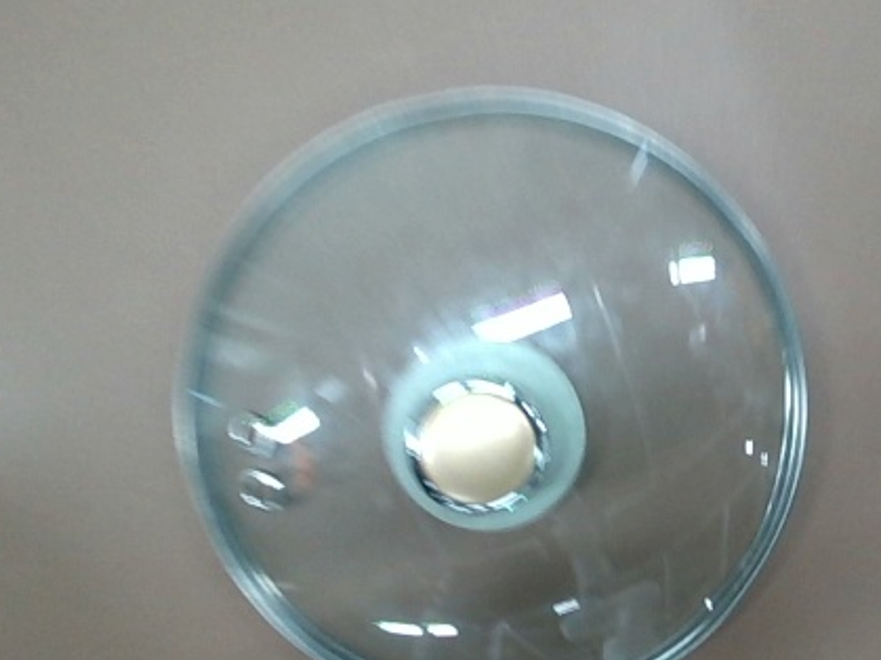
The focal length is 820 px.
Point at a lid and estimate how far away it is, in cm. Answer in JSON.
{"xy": [493, 385], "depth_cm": 26.4}
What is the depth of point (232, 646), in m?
0.332
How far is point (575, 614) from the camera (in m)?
0.329
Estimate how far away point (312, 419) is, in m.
0.321
